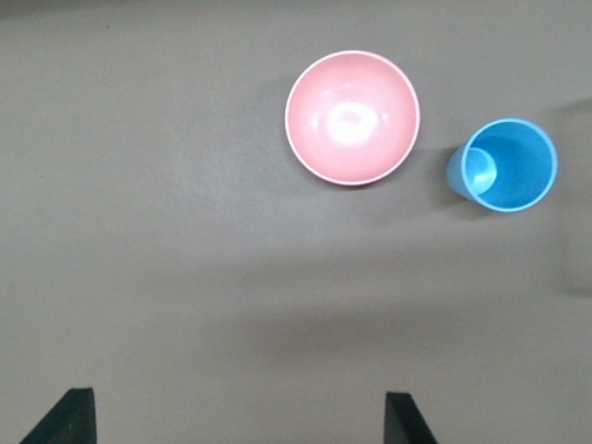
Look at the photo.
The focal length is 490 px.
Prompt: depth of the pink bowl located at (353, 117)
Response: 54.4 cm.

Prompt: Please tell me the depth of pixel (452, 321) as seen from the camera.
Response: 56.1 cm.

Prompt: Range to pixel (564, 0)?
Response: 54.3 cm.

